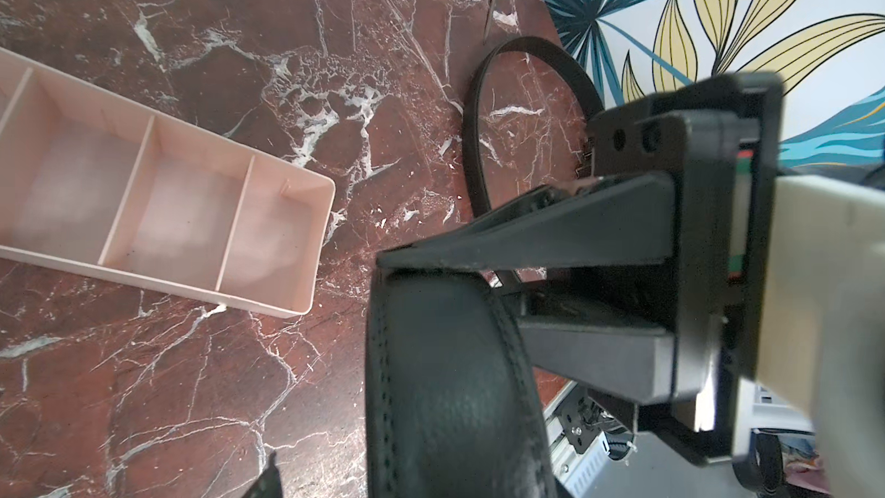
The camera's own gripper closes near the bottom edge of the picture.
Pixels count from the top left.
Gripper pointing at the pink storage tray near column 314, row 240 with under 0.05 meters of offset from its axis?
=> No.
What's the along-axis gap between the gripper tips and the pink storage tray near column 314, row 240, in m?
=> Roughly 0.287 meters ahead of the tips.
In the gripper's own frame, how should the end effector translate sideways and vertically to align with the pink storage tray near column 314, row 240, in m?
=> Move the gripper 0.090 meters left and 0.058 meters down.
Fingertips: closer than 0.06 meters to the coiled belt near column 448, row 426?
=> Yes.
